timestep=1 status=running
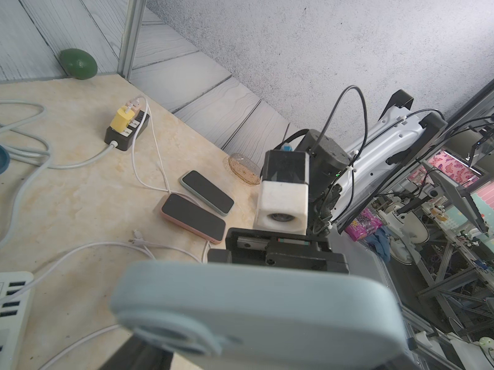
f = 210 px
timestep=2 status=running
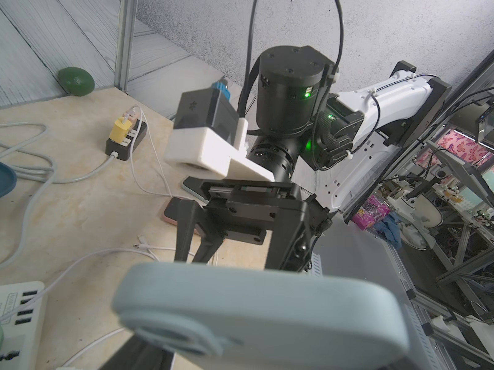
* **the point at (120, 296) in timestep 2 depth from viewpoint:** 5.5cm.
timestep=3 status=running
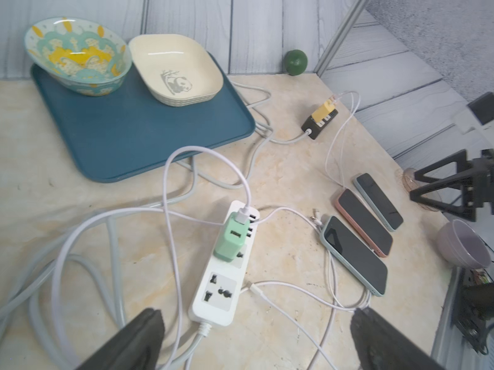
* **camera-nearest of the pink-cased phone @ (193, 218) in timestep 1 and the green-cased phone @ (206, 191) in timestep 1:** The pink-cased phone.
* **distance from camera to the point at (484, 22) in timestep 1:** 60.3cm.
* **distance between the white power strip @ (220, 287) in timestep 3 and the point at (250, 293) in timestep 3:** 6.0cm.
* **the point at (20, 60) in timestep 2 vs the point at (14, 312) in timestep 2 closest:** The point at (14, 312) in timestep 2.
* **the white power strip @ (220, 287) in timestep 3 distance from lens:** 23.8cm.
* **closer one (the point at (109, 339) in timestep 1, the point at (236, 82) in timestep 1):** The point at (109, 339) in timestep 1.
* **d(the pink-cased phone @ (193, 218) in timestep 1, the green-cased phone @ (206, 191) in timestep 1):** 10.5cm.
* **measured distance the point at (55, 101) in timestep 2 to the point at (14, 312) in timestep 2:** 49.1cm.
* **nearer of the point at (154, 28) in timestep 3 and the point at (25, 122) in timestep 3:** The point at (25, 122) in timestep 3.
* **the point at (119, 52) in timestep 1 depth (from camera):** 60.3cm.
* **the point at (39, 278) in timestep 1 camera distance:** 26.5cm.
